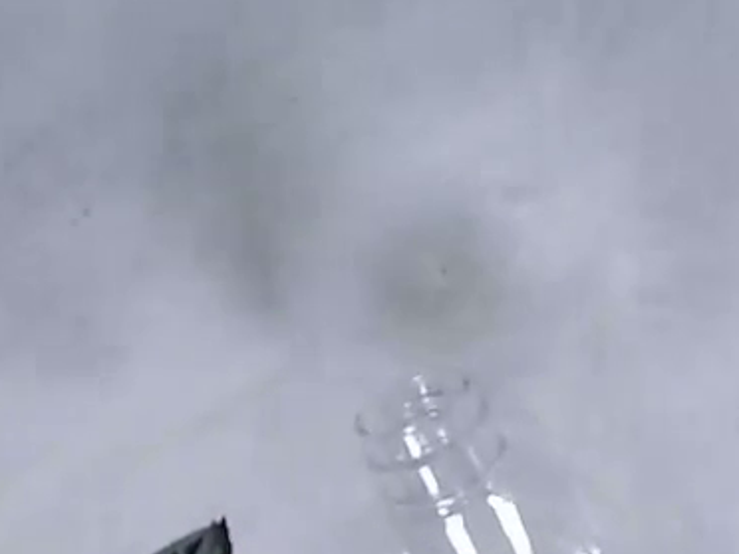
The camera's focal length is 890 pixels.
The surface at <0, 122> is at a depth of 135 millimetres.
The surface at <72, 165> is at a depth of 138 millimetres.
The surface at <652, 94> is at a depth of 140 millimetres.
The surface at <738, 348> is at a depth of 156 millimetres.
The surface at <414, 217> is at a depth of 145 millimetres.
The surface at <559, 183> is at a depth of 144 millimetres.
